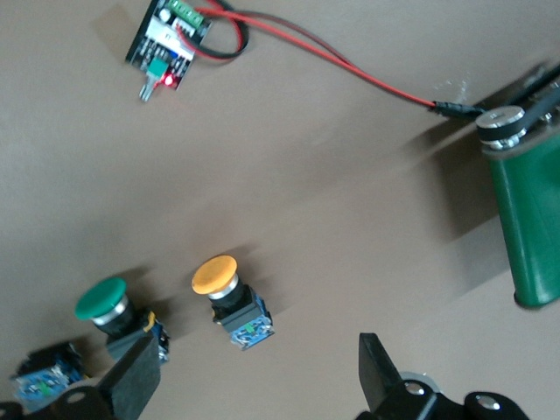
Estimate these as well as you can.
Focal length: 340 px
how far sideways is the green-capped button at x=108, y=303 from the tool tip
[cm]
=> Left: 11.8 centimeters
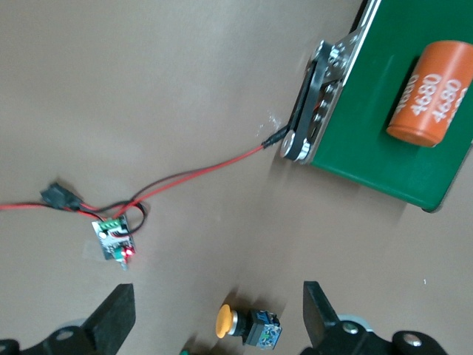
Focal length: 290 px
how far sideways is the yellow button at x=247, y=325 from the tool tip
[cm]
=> Right: 2.1 centimeters
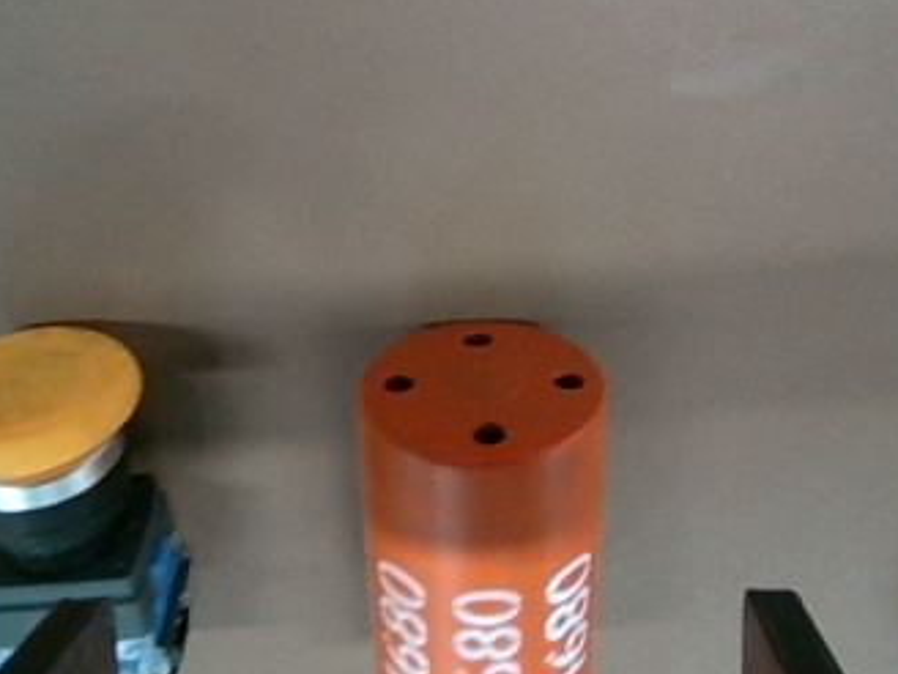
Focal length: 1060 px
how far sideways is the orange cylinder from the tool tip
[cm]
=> Right: 0.7 centimeters
